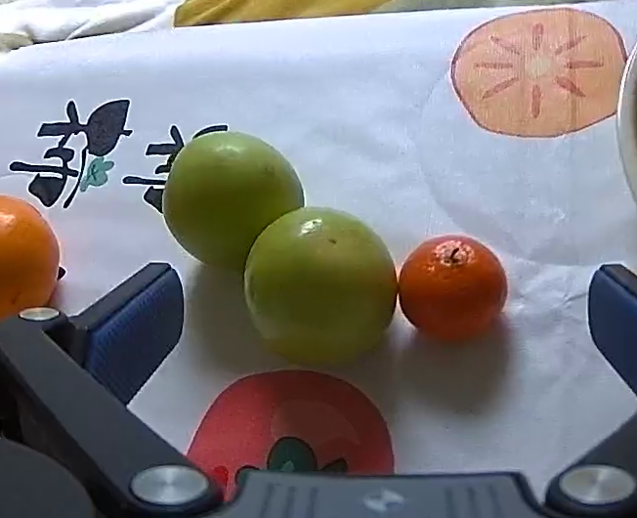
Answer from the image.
Q: Distance of the small tangerine at (451, 288) from the lens?
A: 0.239 meters
Q: how far apart point (531, 110) and the small tangerine at (451, 288)
A: 0.105 meters
Q: Of point (289, 342) and point (499, 164), which one is farther from the camera?
A: point (499, 164)
Q: Taking depth into account, what's the distance between point (289, 342) and point (477, 69)?
A: 0.159 meters
Q: Is point (477, 69) further back in the scene than point (279, 211)? Write 1 for yes and 0 for no.
A: 1
